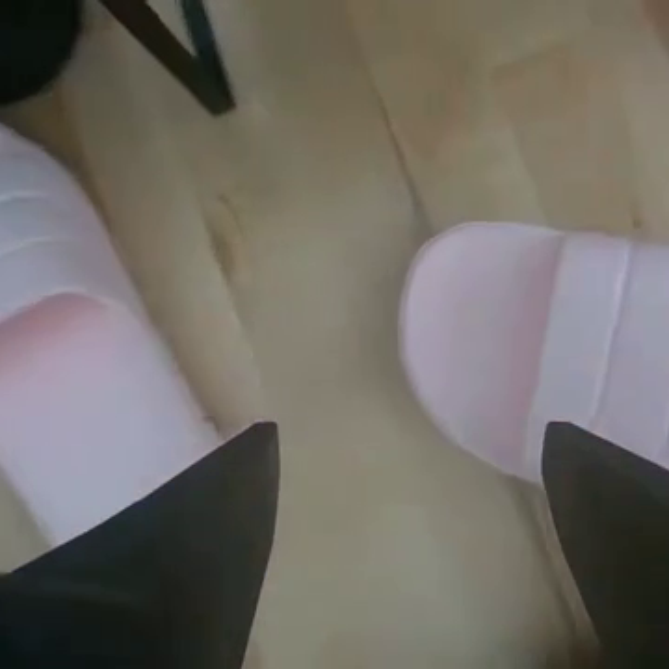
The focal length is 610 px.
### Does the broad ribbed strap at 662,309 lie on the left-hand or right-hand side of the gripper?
right

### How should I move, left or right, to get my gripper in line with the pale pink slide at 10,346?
left

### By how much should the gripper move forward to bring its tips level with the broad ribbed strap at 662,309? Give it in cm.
9.4

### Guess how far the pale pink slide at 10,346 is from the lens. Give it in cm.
24.1

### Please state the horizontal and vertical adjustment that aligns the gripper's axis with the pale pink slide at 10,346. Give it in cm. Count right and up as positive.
-15.2, -3.2

